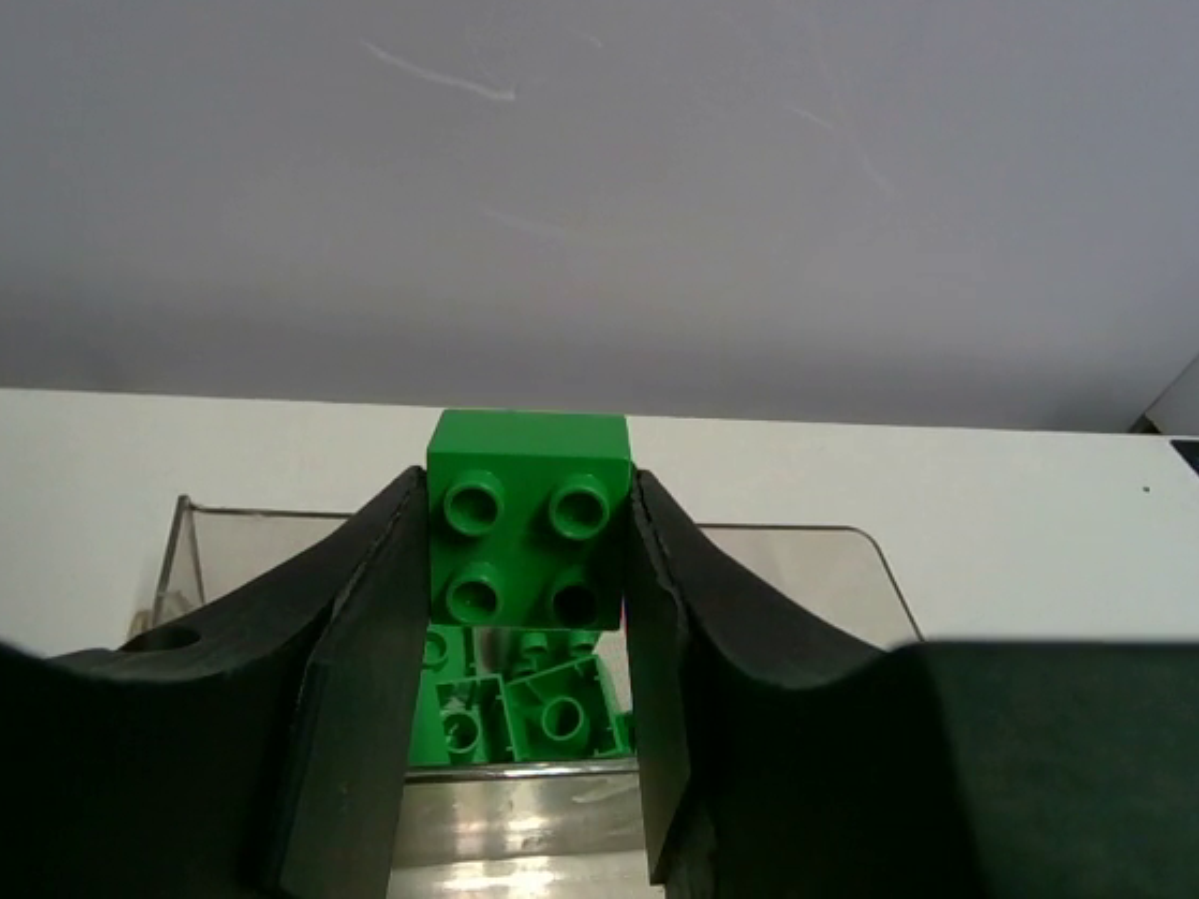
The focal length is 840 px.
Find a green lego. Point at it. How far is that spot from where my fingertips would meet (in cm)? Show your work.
Where the fingertips would meet: at (529, 490), depth ≈ 14.9 cm
Green lego: at (528, 485), depth ≈ 13.2 cm
Ahead = object depth - fingertip depth = 13.2 - 14.9 = -1.7 cm
Right of the fingertips ≈ 0.1 cm
Down from the fingertips ≈ -0.3 cm
Total distance = sqrt(ahead^2 + right^2 + down^2) = sqrt((-1.7)^2 + 0.1^2 + (-0.3)^2) = 1.7 cm
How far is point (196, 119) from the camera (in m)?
0.31
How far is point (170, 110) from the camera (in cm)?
30.6
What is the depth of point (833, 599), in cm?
30.3
